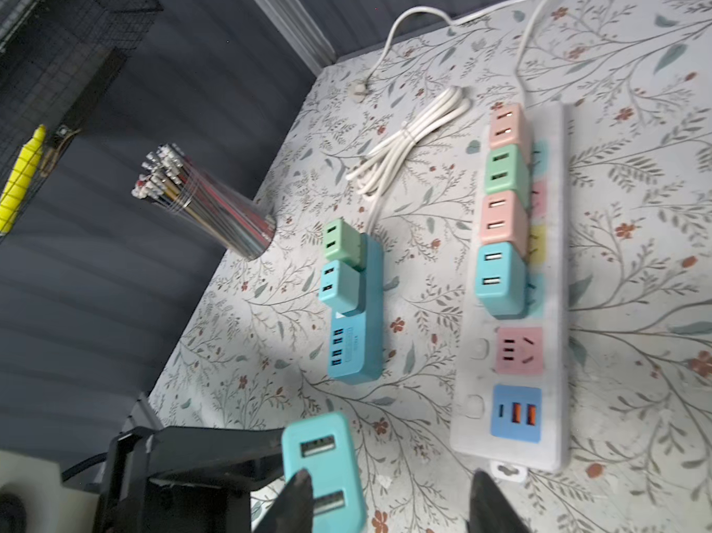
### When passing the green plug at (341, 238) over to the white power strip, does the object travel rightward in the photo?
yes

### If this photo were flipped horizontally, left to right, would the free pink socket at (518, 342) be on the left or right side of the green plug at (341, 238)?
left

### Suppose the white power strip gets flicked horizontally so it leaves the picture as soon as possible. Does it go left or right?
right

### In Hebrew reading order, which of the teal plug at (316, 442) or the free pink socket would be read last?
the teal plug

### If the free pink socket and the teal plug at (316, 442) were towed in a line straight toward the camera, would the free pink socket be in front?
no

